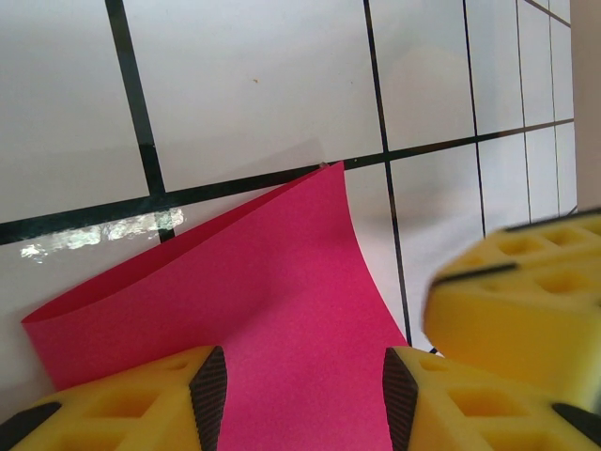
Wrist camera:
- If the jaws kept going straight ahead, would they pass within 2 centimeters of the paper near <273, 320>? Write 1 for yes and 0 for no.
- 1
